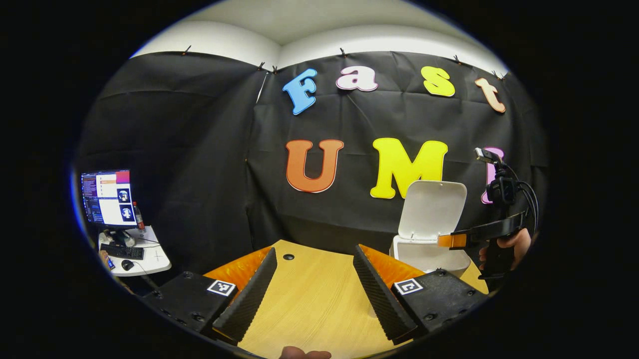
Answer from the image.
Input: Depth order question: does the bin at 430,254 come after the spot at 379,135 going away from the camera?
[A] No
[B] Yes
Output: A
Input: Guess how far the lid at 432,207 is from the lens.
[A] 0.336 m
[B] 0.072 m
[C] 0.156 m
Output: A
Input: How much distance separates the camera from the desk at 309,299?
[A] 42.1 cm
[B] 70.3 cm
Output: A
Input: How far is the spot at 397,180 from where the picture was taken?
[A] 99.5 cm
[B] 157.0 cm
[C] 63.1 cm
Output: C
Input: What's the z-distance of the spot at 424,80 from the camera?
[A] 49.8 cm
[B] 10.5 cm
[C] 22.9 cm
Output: A
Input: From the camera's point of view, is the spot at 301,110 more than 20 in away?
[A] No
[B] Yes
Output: B
